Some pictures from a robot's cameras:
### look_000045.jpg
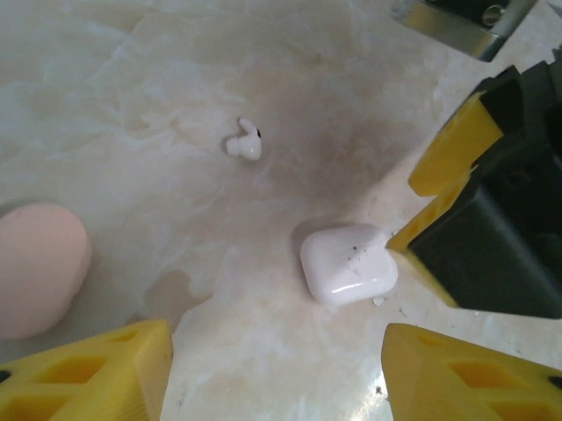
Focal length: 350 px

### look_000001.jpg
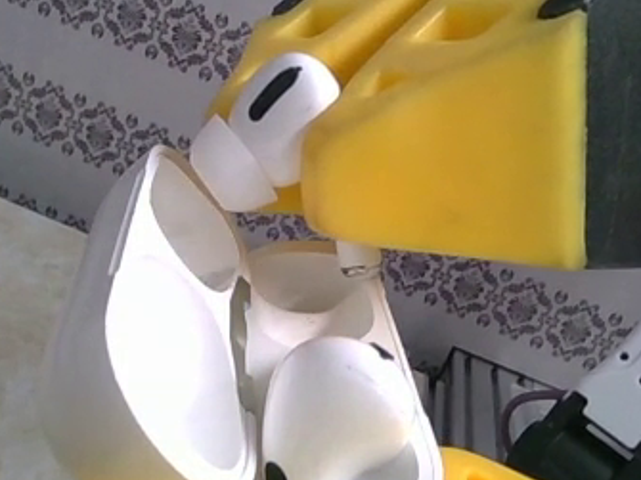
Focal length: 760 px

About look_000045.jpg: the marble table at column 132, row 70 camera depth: 224 mm
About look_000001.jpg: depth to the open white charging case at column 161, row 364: 71 mm
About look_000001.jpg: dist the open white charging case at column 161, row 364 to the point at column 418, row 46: 55 mm
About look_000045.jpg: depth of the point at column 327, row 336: 201 mm
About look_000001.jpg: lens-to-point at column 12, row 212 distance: 732 mm
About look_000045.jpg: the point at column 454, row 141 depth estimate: 186 mm
